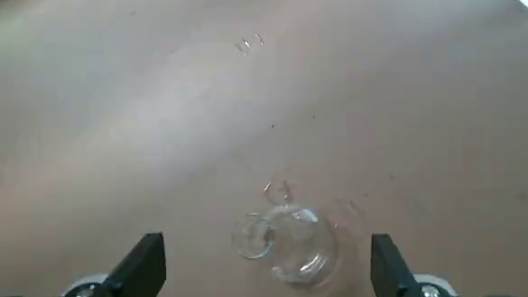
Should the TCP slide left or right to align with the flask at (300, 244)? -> right
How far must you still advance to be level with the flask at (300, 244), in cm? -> 23.6 centimeters
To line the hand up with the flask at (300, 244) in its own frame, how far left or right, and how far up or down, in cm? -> right 1.9 centimeters, down 12.3 centimeters
